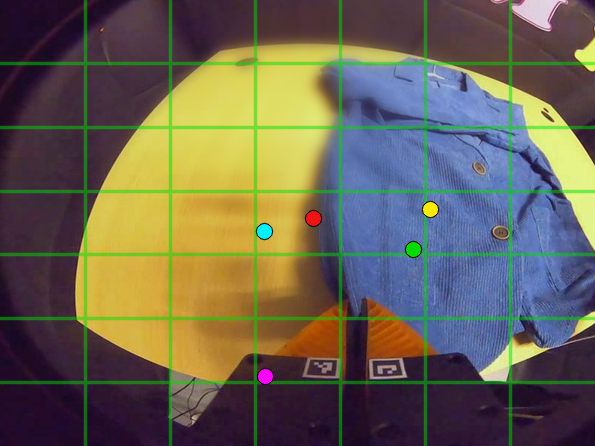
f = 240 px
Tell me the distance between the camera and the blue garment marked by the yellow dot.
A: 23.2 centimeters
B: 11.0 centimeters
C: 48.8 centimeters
A
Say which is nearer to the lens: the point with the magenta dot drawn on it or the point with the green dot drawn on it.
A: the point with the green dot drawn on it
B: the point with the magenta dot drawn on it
B
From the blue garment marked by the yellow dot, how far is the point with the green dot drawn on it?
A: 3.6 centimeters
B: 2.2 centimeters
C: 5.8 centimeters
C
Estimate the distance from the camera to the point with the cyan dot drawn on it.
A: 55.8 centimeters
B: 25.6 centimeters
B
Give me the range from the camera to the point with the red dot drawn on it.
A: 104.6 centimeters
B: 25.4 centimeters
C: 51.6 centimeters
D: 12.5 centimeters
B
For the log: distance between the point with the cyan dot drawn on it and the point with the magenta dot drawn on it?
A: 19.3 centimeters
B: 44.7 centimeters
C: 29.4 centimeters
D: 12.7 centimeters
A
